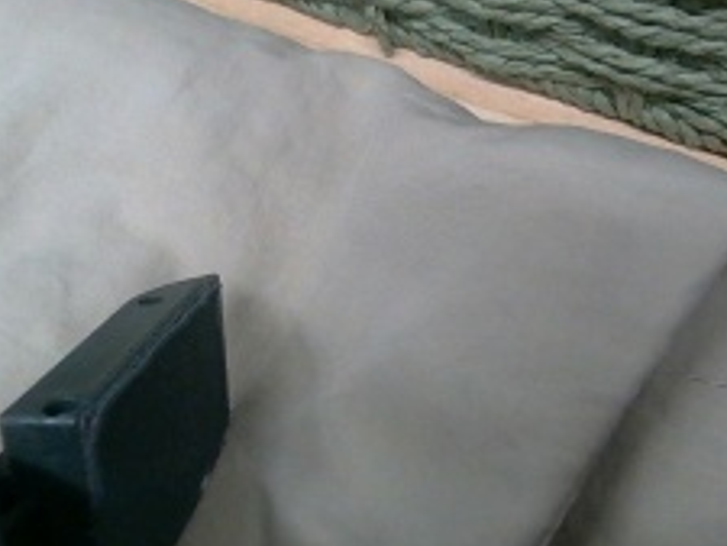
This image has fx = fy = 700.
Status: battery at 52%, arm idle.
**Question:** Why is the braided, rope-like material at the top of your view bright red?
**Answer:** It's not red; it's green.

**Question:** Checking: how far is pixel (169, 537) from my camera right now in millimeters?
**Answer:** 77 mm

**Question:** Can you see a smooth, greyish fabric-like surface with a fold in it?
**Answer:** Yes, a greyish fabric-like surface with a fold fills much of the view.

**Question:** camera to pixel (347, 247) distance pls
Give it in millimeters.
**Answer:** 97 mm

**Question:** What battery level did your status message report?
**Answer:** 52%

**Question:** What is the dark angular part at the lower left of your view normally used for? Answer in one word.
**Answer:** Gripping

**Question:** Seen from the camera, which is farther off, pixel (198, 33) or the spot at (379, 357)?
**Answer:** pixel (198, 33)

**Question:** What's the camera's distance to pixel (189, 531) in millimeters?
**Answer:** 82 mm

